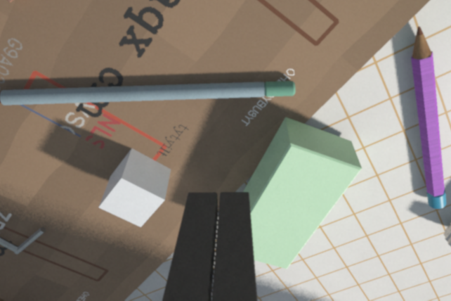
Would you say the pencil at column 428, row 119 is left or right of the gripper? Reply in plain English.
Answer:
To grasp the pencil at column 428, row 119, the jaws have to slide right.
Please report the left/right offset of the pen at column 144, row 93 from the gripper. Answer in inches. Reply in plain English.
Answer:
The left/right gap between the gripper fingers and the pen at column 144, row 93 measures 1.5 in left.
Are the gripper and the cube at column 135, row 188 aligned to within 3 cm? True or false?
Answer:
False.
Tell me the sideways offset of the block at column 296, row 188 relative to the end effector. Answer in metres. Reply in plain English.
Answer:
The lateral offset of the block at column 296, row 188 from the gripper fingertips is 0.034 m right.
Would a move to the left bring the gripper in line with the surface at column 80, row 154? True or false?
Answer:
True.
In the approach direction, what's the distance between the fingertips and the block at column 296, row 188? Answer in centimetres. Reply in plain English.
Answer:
In the gripper's forward direction, the gap from the tips to the block at column 296, row 188 measures 5.5 cm.
